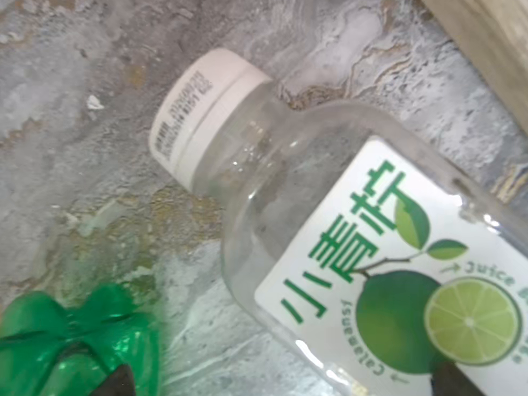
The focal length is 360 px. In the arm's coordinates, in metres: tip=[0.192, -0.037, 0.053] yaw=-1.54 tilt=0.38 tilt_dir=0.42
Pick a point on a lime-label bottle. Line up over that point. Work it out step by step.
Lime-label bottle: at (432, 299)
Where the gripper would land: (292, 368)
Error right in the image ≈ 0.037 m
Error up in the image ≈ 0.023 m
Image right, in the arm's axes = (cos(yaw), sin(yaw)) = (cos(-1.54), sin(-1.54)) = (0.031, -1.000)
Image up, in the arm's axes = (-sin(yaw), cos(yaw)) = (1.000, 0.031)
Move = error right × image right + error up × image up = 0.037 × (0.031, -1.000) + 0.023 × (1.000, 0.031) = (0.024, -0.036) m
Goal = tip + move = (0.192, -0.037) + (0.024, -0.036) = (0.216, -0.073) m
Distance to move = √(0.024² + (-0.036)²) = 0.043 m
Lined up before the move (within 0.02 m)? 0.043 ≥ 0.02, so no
